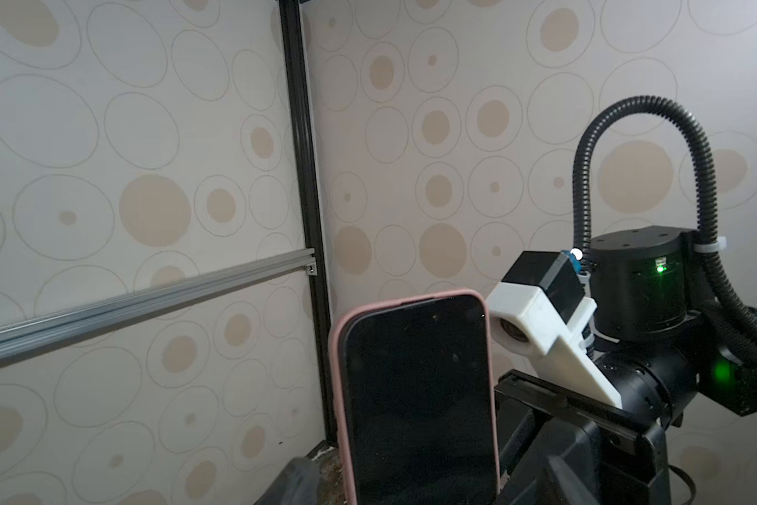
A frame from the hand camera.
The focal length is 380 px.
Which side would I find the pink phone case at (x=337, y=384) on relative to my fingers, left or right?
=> left
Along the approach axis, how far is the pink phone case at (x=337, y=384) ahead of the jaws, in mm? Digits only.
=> 49
